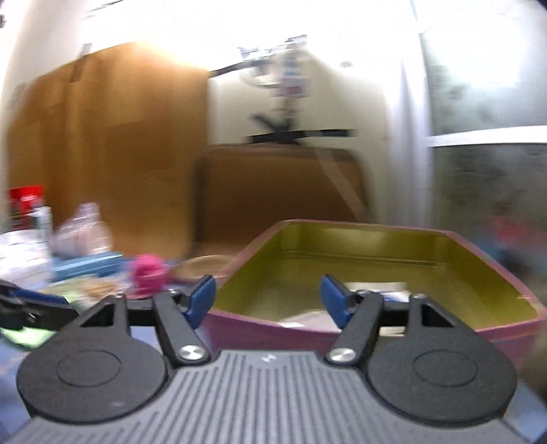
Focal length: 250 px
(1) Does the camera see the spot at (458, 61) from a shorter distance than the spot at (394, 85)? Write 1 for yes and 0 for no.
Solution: 1
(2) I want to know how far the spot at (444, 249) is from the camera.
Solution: The spot at (444, 249) sits about 0.348 m away.
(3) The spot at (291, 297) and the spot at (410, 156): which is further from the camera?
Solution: Farther: the spot at (410, 156)
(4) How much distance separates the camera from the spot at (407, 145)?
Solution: The camera is 0.481 m from the spot at (407, 145).
